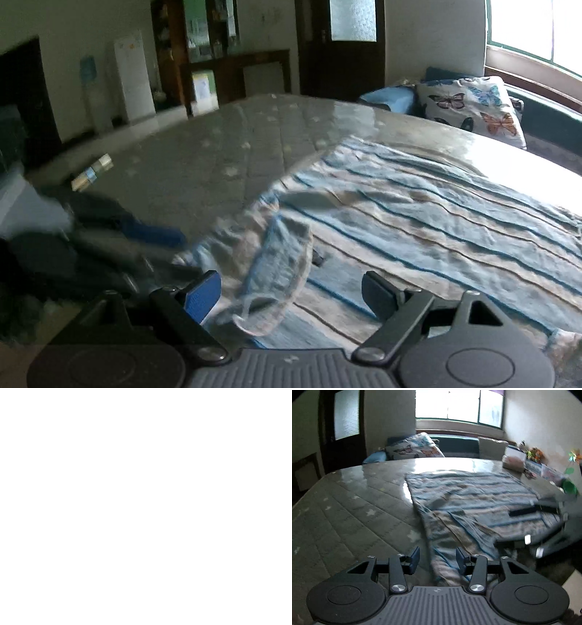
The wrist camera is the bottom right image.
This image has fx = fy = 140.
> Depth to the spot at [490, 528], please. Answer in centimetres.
22.6 cm
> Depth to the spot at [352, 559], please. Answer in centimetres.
16.2 cm
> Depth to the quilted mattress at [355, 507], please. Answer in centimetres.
26.9 cm
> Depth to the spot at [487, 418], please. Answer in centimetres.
232.3 cm
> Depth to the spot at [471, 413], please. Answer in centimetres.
222.0 cm
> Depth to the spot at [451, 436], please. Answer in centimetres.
187.5 cm
